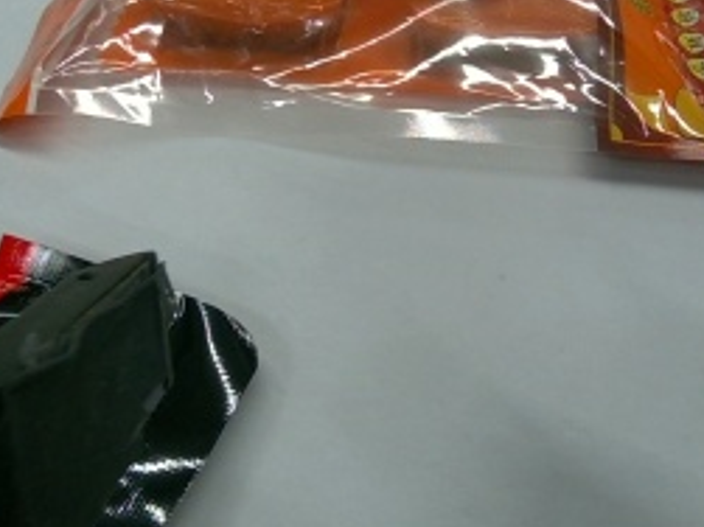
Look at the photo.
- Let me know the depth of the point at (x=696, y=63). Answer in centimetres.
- 16.7 centimetres
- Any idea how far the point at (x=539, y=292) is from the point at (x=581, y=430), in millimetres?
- 33 millimetres
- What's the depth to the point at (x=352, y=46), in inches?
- 6.9 inches
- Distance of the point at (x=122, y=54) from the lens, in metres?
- 0.178 metres
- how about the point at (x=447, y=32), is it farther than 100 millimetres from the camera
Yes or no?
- Yes
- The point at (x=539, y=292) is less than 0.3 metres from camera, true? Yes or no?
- Yes
